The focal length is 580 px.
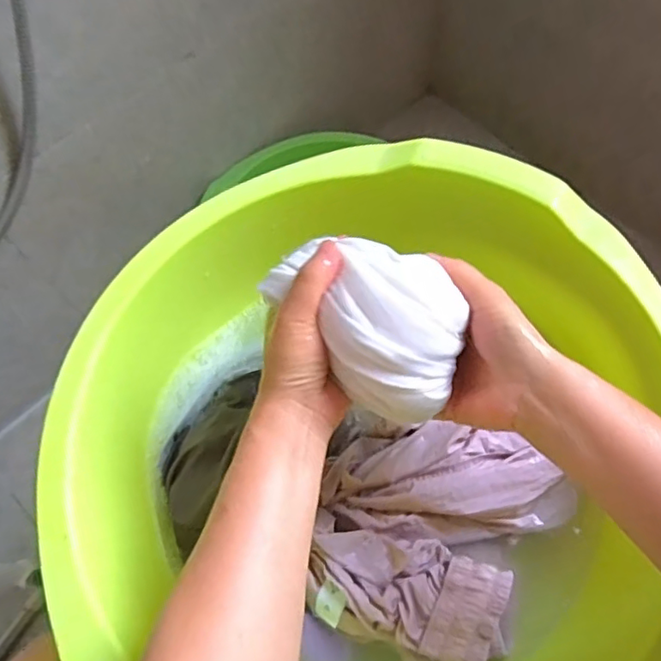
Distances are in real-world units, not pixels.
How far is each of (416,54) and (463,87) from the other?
0.332ft

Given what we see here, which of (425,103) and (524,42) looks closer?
(524,42)

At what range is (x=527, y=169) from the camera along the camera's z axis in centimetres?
44.6

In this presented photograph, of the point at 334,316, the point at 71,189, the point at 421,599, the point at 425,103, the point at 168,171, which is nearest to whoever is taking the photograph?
the point at 334,316

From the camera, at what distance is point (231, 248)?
0.497 meters

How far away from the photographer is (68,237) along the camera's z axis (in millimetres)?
806

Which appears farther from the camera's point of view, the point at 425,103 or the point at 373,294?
the point at 425,103

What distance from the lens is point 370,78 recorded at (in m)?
1.024

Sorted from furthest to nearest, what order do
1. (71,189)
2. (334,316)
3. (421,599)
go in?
1. (71,189)
2. (421,599)
3. (334,316)

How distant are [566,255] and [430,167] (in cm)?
12.7

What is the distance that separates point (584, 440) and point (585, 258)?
0.593ft

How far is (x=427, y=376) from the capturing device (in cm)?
34.5

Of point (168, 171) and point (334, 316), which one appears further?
point (168, 171)

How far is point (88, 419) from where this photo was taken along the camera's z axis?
41.5cm

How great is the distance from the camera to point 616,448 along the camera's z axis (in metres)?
0.298

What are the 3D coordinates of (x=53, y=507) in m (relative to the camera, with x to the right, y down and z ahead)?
(-0.172, 0.112, 0.379)

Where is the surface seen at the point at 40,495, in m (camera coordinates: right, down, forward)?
(-0.181, 0.105, 0.382)

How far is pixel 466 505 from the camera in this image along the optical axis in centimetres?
43.4

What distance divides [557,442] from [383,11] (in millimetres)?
847

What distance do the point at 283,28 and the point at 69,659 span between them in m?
0.771

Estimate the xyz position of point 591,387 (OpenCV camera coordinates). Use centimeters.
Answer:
(14.8, 3.3, 31.8)

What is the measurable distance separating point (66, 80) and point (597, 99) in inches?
28.15

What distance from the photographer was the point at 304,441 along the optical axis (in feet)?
1.154
